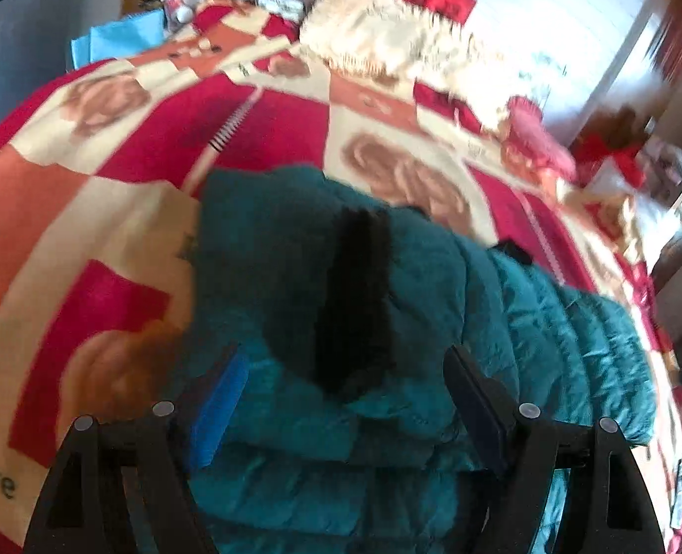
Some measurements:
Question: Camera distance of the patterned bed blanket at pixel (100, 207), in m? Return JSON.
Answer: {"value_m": 0.219}

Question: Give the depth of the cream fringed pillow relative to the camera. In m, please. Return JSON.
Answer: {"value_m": 0.714}

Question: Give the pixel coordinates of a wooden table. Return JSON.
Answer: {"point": null}

